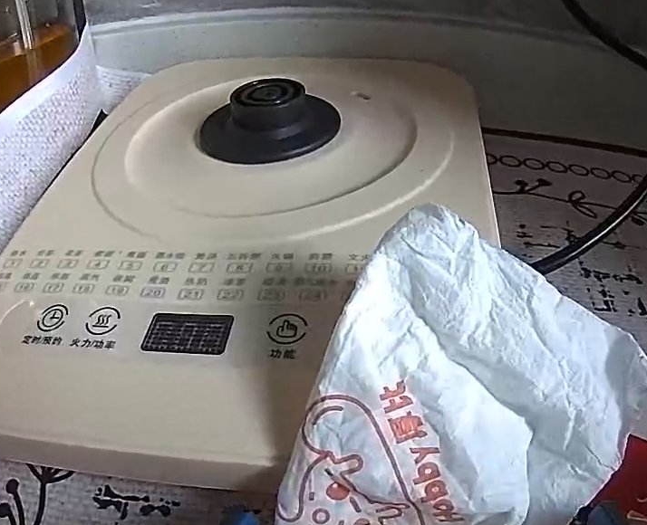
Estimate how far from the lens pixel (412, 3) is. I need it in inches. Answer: 10.6
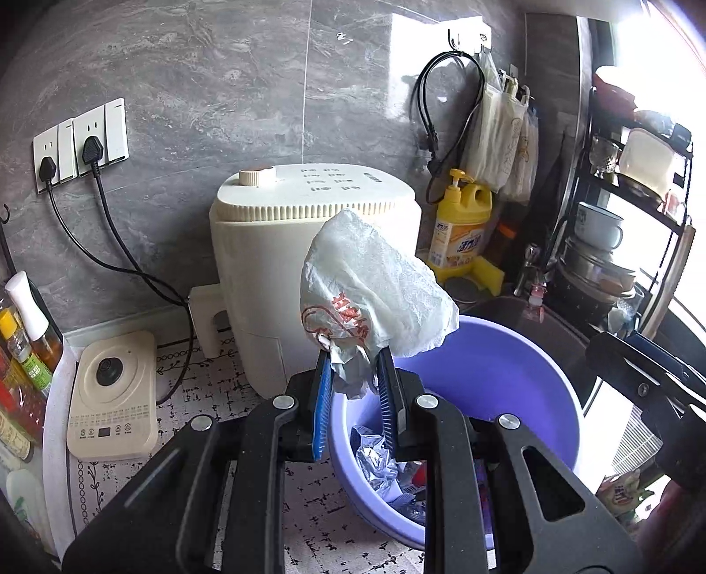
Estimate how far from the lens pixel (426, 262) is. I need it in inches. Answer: 23.0
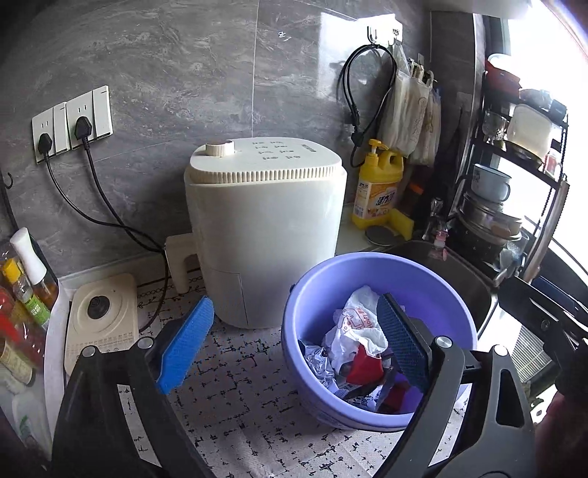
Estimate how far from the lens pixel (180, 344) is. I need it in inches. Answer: 3.0
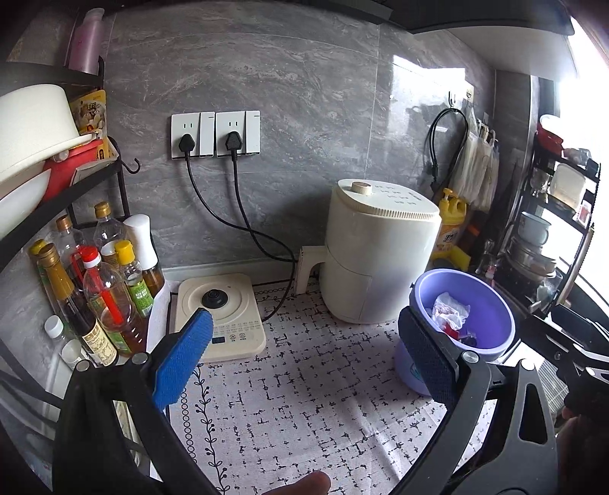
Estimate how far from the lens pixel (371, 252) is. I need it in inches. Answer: 14.7
